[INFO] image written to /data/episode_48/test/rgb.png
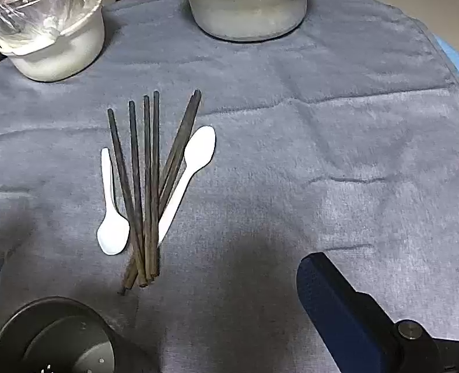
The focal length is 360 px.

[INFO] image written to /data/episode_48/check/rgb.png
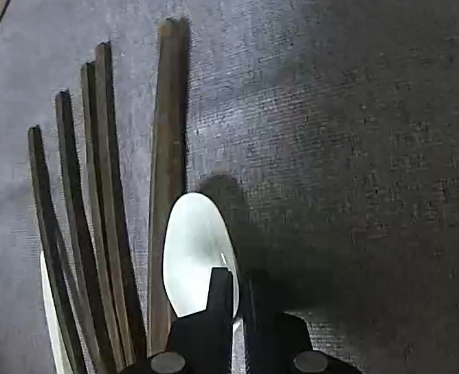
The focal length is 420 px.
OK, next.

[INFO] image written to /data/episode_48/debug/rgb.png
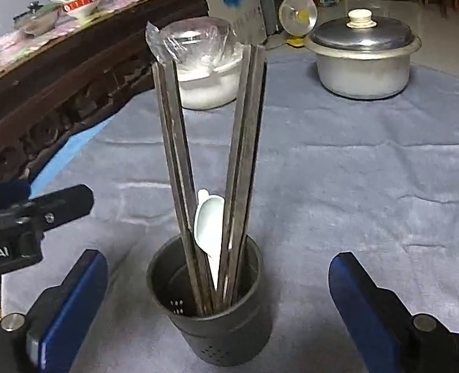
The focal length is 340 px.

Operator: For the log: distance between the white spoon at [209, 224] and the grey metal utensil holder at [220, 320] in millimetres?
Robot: 70
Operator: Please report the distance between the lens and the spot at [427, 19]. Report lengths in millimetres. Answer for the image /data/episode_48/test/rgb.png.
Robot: 1610
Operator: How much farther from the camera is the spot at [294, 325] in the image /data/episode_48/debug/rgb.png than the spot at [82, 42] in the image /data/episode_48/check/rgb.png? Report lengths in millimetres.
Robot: 87
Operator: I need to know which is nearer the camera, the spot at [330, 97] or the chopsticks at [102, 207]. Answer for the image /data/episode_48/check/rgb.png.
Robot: spot at [330, 97]
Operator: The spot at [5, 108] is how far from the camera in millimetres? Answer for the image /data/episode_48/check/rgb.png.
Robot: 235
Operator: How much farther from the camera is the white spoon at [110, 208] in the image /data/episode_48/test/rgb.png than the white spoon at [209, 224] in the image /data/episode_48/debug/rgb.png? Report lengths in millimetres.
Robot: 98
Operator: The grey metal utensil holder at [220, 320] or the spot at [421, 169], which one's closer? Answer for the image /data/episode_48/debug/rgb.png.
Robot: grey metal utensil holder at [220, 320]
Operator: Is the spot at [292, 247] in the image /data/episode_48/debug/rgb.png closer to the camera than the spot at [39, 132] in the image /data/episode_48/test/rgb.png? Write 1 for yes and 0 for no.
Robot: 1
